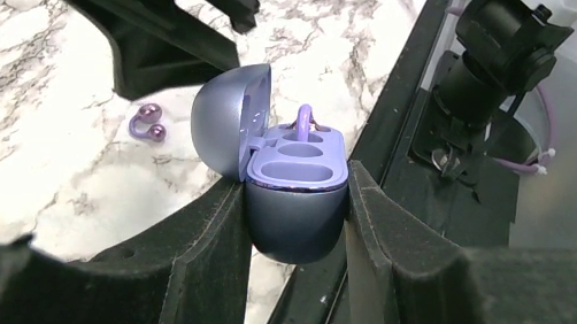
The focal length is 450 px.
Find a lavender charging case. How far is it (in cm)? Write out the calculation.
Position in the image: (294, 178)
Endpoints: (225, 72), (333, 246)
Size in pixels = √((333 − 225)² + (246 − 72)²) = 205 px
True size ≈ 5.4 cm
Depth = focal length × true size ÷ size in pixels = 450 × 5.4 ÷ 205 = 11.9 cm
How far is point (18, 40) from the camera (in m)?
0.36
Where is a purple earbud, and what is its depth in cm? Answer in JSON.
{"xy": [148, 115], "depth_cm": 34.8}
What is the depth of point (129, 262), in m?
0.07
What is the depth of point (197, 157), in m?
0.34
